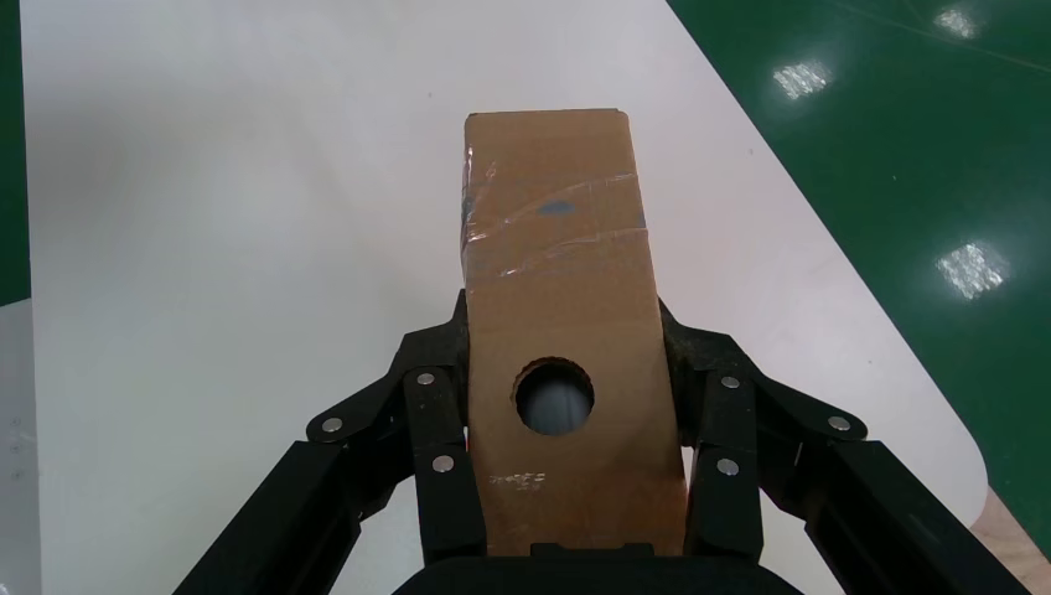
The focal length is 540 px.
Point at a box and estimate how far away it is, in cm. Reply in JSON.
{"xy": [581, 489], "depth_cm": 12.4}
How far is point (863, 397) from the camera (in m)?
0.40
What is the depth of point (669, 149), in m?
0.48
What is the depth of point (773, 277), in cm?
43.8
